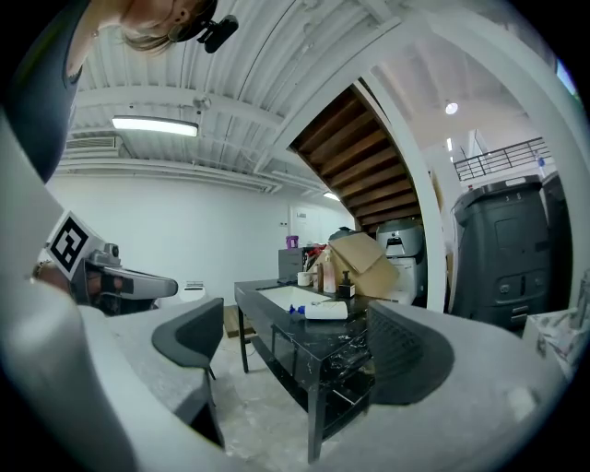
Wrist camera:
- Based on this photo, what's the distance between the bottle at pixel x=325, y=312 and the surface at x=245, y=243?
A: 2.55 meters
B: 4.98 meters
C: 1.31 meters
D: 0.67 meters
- A
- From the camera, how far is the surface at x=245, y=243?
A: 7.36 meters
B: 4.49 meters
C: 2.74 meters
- C
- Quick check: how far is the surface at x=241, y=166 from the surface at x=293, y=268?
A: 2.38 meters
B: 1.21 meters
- A
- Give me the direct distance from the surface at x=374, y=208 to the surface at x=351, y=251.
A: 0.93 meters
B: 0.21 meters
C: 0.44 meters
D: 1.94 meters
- D
